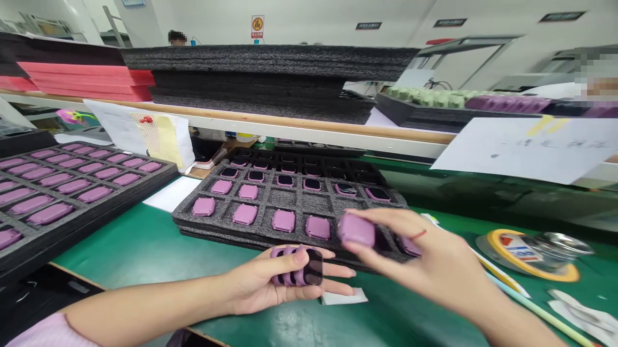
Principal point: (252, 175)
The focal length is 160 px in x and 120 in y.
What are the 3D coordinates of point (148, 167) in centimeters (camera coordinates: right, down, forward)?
(-27.6, -2.7, 41.2)

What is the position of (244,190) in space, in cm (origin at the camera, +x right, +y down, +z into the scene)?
(-1.7, 4.3, 33.3)

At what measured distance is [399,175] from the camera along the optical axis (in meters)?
0.77

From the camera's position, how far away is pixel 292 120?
274 mm

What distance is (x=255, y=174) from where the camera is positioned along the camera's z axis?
0.39 m

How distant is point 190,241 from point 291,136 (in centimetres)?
33.3

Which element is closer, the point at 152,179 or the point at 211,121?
the point at 211,121

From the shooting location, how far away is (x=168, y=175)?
16.96 inches

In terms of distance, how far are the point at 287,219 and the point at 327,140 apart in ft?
0.67

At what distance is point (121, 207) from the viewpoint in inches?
13.33

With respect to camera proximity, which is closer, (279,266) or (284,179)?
(279,266)

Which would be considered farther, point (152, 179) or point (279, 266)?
point (152, 179)

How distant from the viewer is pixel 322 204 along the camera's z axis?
0.32 meters

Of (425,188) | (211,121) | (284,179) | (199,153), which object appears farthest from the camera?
(425,188)

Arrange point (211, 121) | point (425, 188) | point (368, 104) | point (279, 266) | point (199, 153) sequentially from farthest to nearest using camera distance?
point (425, 188) → point (199, 153) → point (211, 121) → point (368, 104) → point (279, 266)

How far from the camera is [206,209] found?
27.9cm

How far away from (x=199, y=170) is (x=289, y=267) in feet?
1.35

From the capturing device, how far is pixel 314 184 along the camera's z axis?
1.195 feet

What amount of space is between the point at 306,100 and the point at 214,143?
33.3cm

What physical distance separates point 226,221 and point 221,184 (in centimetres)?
12.4

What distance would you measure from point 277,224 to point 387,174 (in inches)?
33.76

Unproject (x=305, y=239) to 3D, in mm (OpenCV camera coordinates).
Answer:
(80, 128, 232)

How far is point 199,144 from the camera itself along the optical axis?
1.491ft
